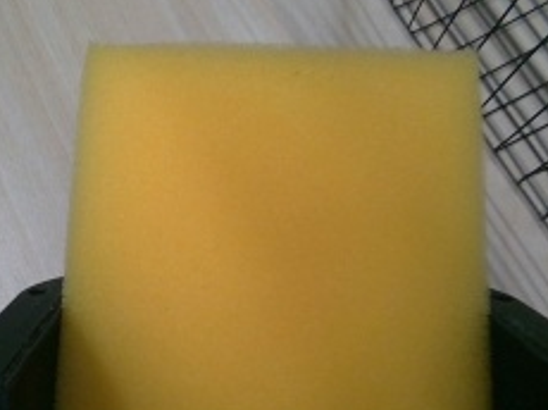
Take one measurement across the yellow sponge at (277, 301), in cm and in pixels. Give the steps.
Real size ≈ 6.8 cm
Opposite edges: (65, 301), (484, 301)
Apparent size = 484 - 65 = 419 px
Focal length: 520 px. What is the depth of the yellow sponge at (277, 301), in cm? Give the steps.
Distance = focal length * real size / apparent size = 520 * 6.8 / 419 = 8.4 cm
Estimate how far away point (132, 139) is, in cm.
8.5
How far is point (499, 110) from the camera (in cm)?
17.6
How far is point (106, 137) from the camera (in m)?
0.085
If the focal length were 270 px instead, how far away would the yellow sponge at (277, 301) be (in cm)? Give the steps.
Distance = focal length * real size / apparent size = 270 * 6.8 / 419 = 4.4 cm
